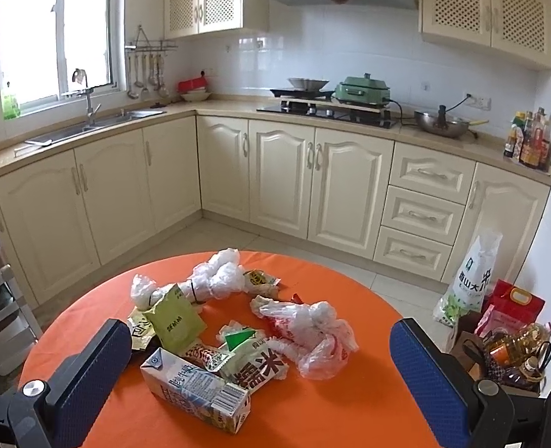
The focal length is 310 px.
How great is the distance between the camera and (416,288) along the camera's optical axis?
1.589 metres

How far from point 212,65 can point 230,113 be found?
2.763ft

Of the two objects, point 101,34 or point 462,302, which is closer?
point 462,302

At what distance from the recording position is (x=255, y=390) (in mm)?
328

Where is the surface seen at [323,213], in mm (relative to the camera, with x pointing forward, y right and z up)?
(1734, 266, 57)

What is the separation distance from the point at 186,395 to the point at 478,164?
1440mm

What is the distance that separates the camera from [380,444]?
263 mm

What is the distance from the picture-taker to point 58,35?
55.14 inches

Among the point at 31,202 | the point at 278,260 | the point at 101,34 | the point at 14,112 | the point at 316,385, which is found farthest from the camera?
the point at 101,34

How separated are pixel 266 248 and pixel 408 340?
1.825m

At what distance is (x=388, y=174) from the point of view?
1451 mm

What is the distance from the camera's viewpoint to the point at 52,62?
1.446m

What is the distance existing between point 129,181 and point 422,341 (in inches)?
69.92

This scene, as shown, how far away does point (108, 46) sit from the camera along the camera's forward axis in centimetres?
176.5

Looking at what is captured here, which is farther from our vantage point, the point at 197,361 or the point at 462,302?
the point at 462,302

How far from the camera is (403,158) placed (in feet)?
4.538

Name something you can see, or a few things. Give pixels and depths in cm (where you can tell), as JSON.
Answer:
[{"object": "milk carton", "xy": [197, 392], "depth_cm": 27.6}, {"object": "green packet", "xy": [174, 323], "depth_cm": 38.5}, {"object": "crumpled clear bag", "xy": [311, 328]}, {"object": "rice bag", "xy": [473, 278], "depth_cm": 112.8}]

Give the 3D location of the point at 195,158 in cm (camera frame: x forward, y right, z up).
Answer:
(202.0, -53.3, 44.4)
